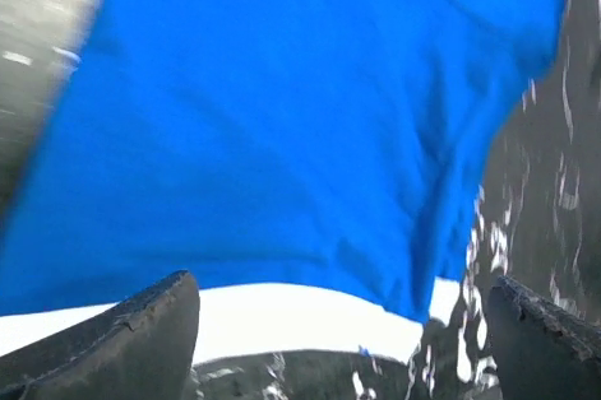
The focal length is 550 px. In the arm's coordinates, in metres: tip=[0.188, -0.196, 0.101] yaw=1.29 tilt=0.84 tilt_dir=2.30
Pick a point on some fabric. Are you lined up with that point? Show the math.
Fabric: at (320, 42)
Going straight down, the gripper lands at: (240, 230)
Error right in the image ≈ 0.036 m
Error up in the image ≈ 0.073 m
Image right, in the arm's axes = (cos(yaw), sin(yaw)) = (cos(1.29), sin(1.29)) = (0.277, 0.961)
Image up, in the arm's axes = (-sin(yaw), cos(yaw)) = (-0.961, 0.277)
Move = error right * image right + error up * image up = 0.036 * (0.277, 0.961) + 0.073 * (-0.961, 0.277) = (-0.060, 0.055) m
Goal = tip + move = (0.188, -0.196) + (-0.060, 0.055) = (0.128, -0.141) m
Distance to move = sqrt((-0.060)^2 + 0.055^2) = 0.081 m
Lined up (within 0.02 m)? 0.081 >= 0.02, so no
